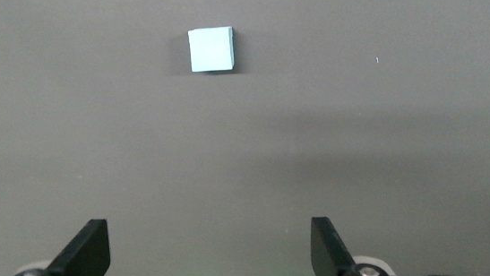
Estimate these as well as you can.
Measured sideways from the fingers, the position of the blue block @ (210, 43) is 2 centimeters left.
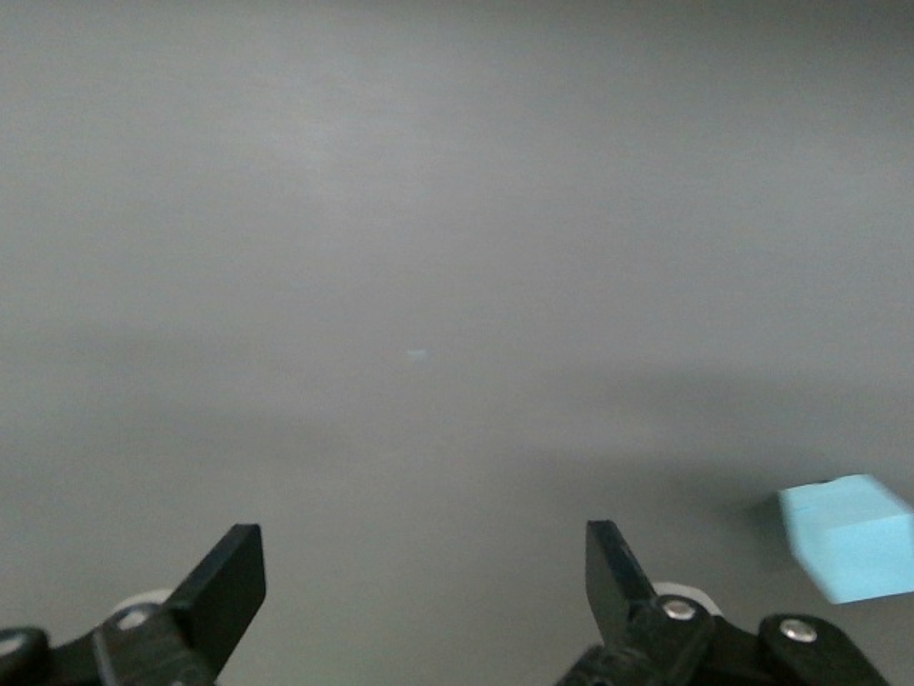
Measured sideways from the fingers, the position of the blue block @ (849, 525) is 28 centimeters right.
